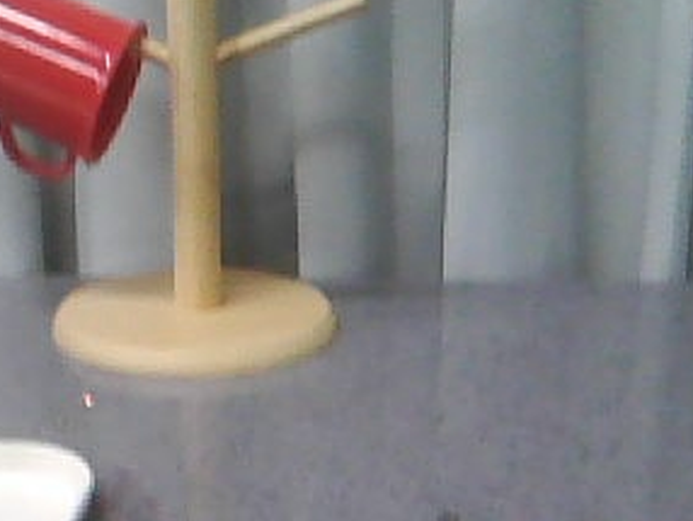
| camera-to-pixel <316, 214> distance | 710 mm |
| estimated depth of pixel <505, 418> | 524 mm |
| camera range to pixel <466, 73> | 684 mm |
